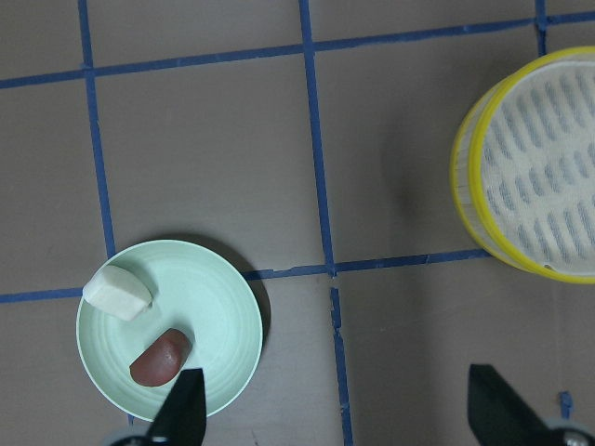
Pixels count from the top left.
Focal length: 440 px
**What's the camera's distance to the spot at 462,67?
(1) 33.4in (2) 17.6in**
2

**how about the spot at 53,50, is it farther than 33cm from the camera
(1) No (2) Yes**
2

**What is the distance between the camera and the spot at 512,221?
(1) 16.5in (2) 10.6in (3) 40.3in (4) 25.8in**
1

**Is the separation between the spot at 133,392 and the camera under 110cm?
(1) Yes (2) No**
1

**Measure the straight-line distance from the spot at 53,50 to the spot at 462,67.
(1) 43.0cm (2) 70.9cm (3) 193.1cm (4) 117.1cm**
1

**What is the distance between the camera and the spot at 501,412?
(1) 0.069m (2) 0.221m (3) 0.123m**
3

